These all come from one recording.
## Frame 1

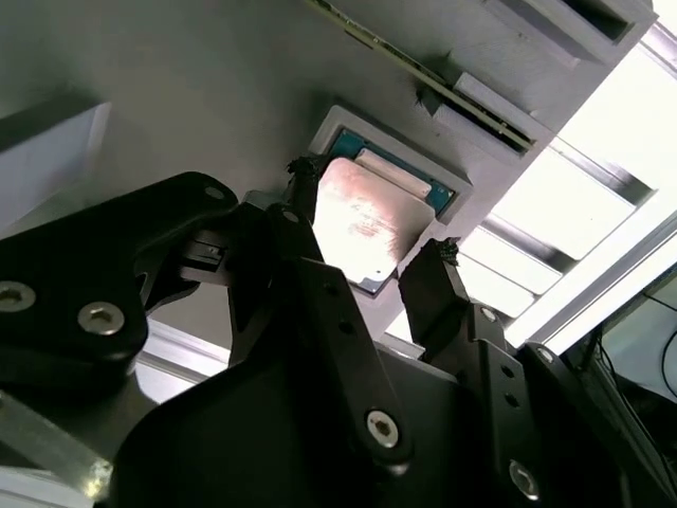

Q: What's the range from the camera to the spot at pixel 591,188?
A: About 16.6 centimeters.
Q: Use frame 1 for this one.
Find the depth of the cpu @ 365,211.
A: It's 14.6 centimeters away.
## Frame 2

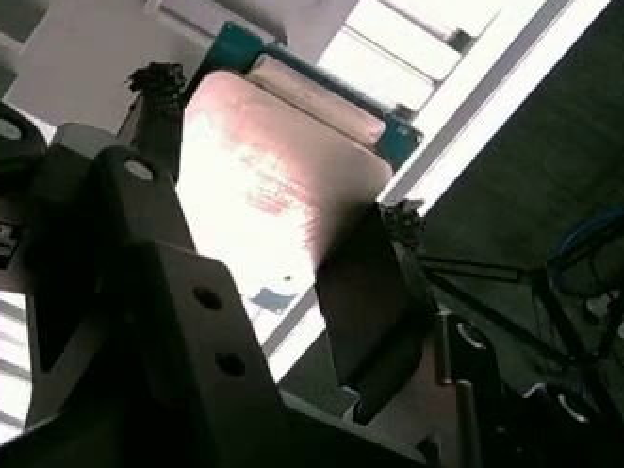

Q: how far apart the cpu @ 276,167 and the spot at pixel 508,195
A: Around 126.7 centimeters.
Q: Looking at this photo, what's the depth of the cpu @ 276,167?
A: 14.5 centimeters or so.
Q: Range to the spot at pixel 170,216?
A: Its depth is about 10.1 centimeters.
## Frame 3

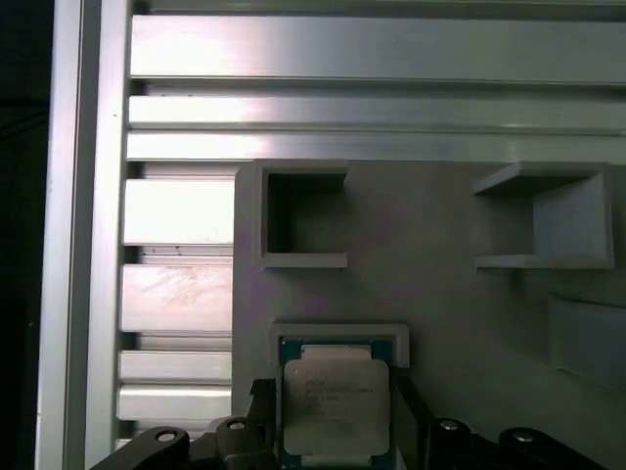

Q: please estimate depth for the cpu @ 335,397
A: Depth: 15.1 centimeters.
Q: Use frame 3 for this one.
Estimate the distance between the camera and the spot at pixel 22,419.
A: 98.5 centimeters.
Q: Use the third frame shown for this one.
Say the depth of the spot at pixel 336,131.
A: 18.4 centimeters.
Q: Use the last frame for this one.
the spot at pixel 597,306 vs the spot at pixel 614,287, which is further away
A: I'd go with the spot at pixel 614,287.
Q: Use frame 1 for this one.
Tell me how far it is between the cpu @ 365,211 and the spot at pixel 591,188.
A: approx 9.4 centimeters
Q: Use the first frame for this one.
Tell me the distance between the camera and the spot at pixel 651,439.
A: That's 94.6 centimeters.
